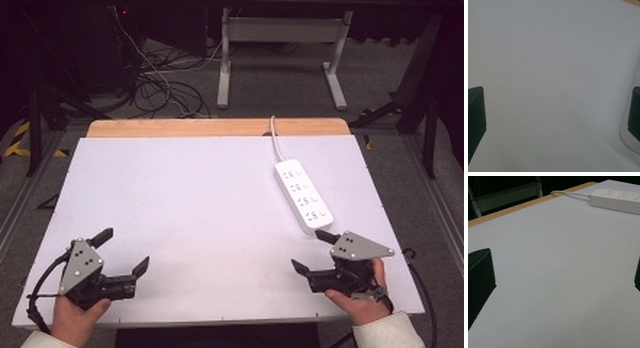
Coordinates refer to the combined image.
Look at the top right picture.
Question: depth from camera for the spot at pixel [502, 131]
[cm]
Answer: 17.3cm

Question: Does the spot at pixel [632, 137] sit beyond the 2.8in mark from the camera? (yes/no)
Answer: yes

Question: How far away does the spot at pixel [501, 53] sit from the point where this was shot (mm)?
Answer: 251mm

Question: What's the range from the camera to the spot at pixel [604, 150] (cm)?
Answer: 17.6cm

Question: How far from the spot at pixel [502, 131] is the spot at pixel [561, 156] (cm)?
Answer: 5.8cm

